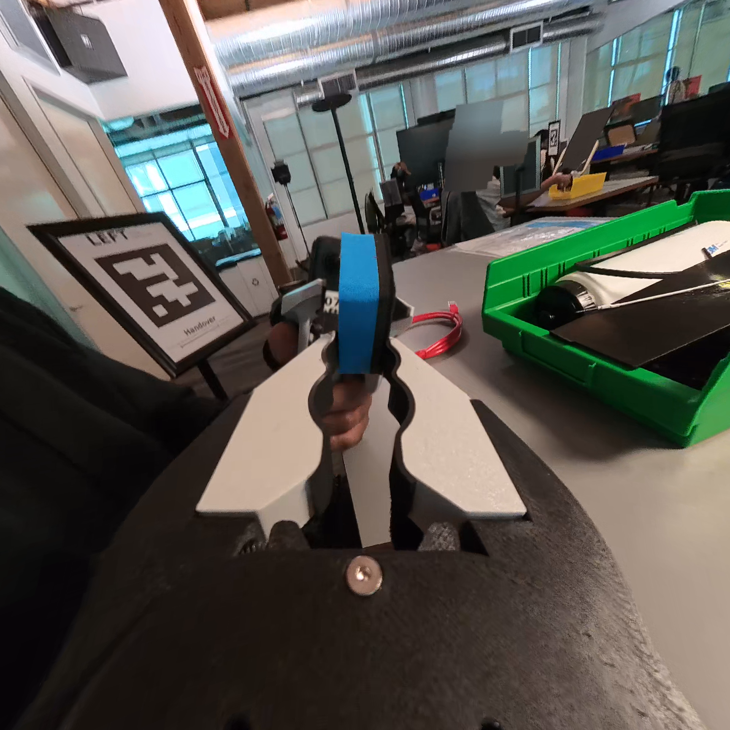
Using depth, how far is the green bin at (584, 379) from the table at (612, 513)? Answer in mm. 100
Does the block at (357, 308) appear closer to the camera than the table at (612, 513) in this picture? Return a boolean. true
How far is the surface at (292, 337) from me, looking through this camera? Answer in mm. 240
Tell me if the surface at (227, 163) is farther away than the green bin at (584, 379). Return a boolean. true
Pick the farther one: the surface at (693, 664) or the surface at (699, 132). surface at (699, 132)
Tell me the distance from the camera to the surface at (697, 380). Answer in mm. 234
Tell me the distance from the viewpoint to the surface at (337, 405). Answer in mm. 226
